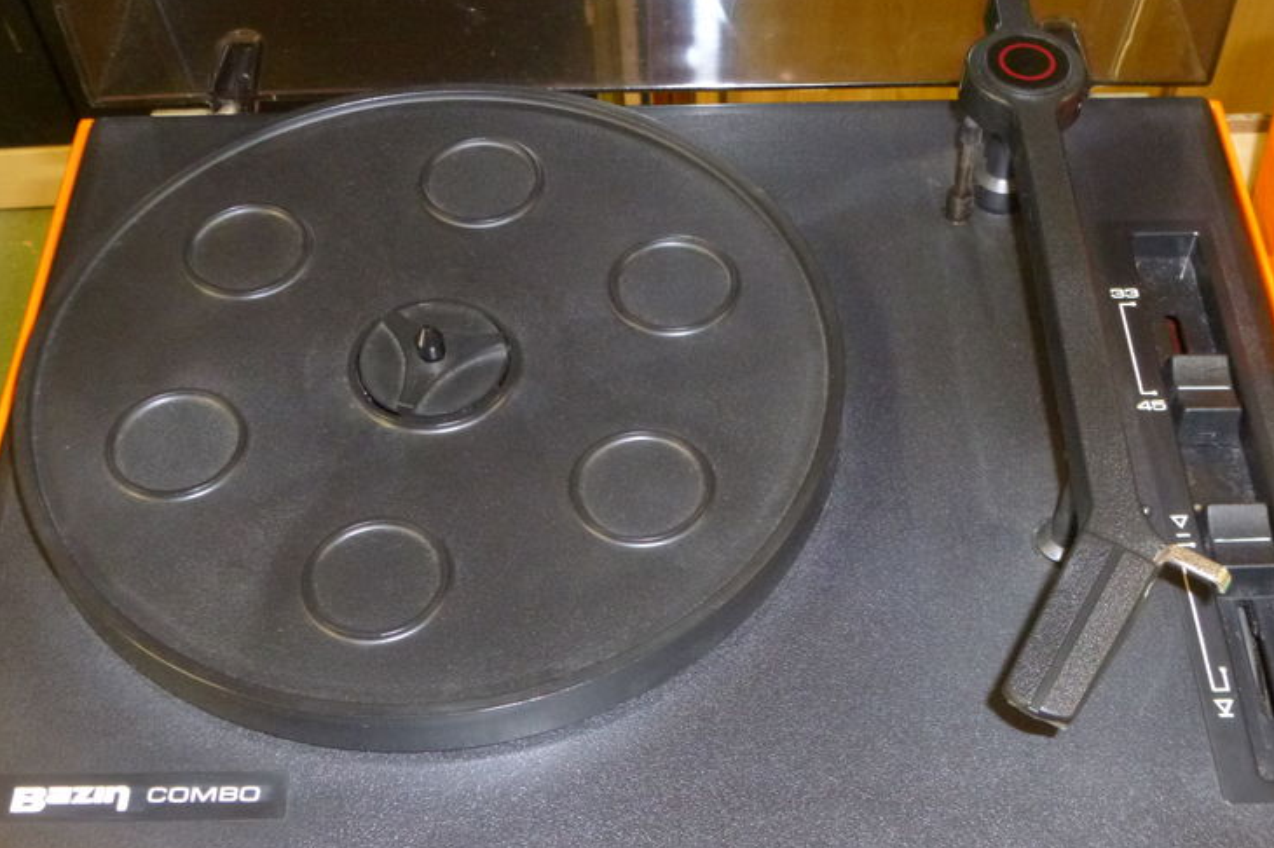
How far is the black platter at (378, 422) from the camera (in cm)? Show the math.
Edges: (12, 422), (836, 422)
Actual size ≈ 21.8 cm
Size in the image = 836 - 12 = 824 px
Focal length ≈ 1560 px
Depth = focal length × actual size / size in the image = 1560 × 21.8 / 824 = 41.3 cm
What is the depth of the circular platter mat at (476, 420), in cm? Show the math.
Edges: (11, 420), (836, 420)
Actual size ≈ 21.9 cm
Size in the image = 836 - 11 = 825 px
Depth = focal length × actual size / size in the image = 1560 × 21.9 / 825 = 41.4 cm
